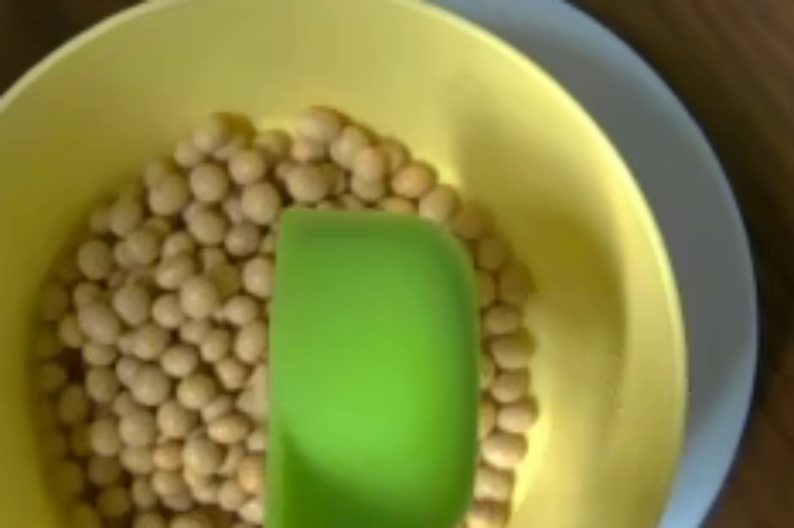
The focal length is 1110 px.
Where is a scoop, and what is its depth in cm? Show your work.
Pixel: (373, 291)
Opposite edges: (268, 504), (462, 513)
Size in pixels = √((462 − 268)² + (513 − 504)²) = 194 px
Actual size ≈ 2.1 cm
Depth = focal length × actual size ÷ size in pixels = 1110 × 2.1 ÷ 194 = 12.0 cm
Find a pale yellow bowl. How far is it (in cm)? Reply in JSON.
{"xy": [250, 45], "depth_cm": 17.7}
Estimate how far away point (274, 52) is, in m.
0.18
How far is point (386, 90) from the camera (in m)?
0.19
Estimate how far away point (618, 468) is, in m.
0.17
